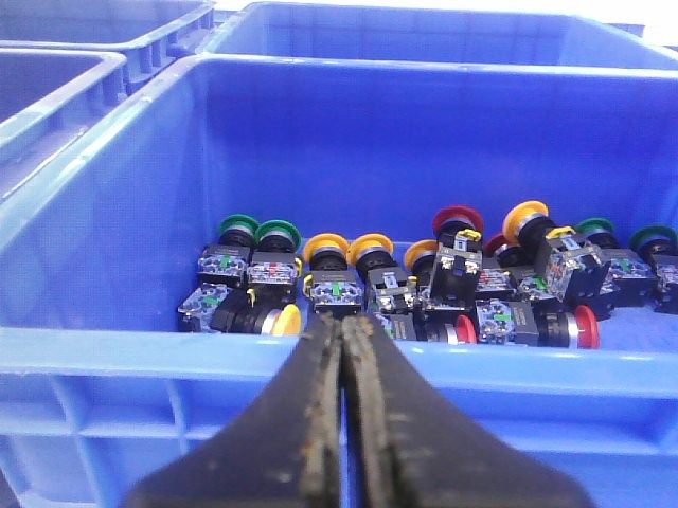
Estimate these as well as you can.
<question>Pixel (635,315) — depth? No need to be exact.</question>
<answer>~40 centimetres.</answer>
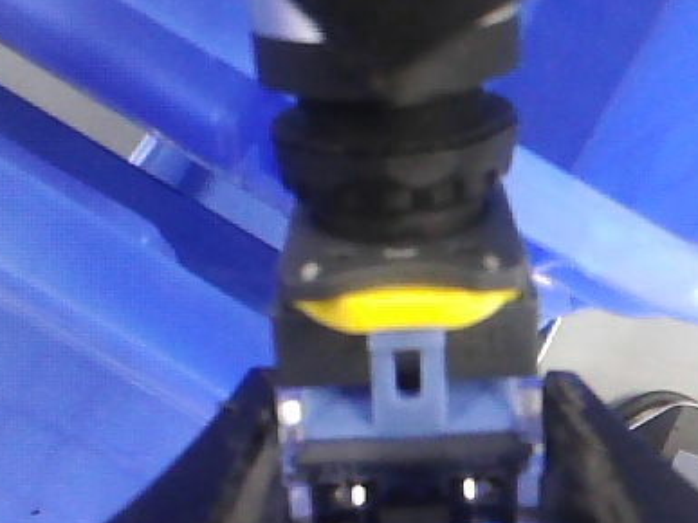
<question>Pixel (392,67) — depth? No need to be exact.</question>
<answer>~9 centimetres.</answer>
